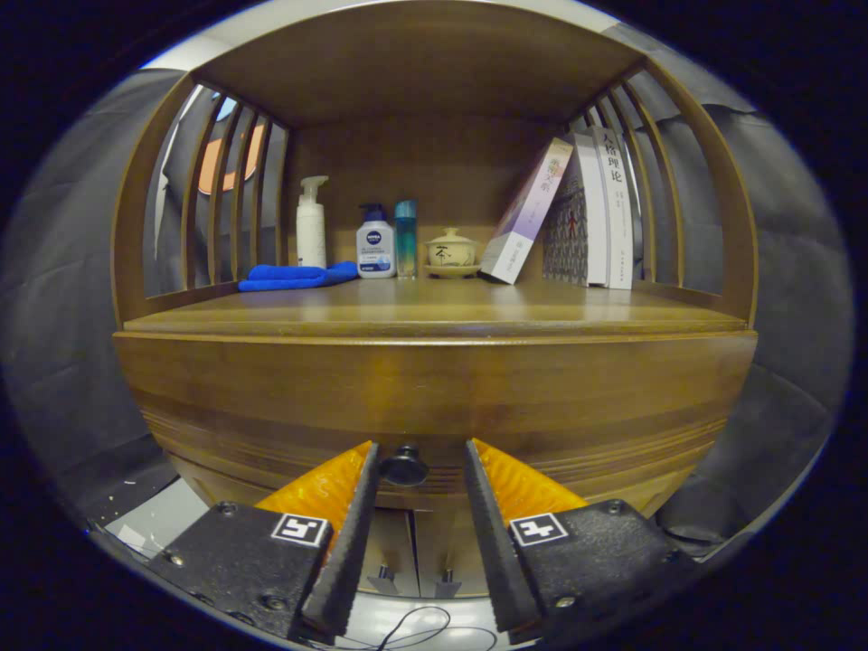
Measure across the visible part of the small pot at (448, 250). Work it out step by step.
Actual size: about 6.9 cm
Edges: (427, 247), (476, 247)
Size in pixels = 476 - 427 = 49 px
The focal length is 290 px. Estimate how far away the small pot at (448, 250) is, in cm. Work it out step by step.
Distance from the camera = focal length * actual size / size in pixels = 290 * 6.9 / 49 = 40.8 cm
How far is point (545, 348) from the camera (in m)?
0.127
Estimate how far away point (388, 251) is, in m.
0.443
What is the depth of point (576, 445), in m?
0.141
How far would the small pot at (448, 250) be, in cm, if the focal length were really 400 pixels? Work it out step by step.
Distance from the camera = focal length * actual size / size in pixels = 400 * 6.9 / 49 = 56.3 cm
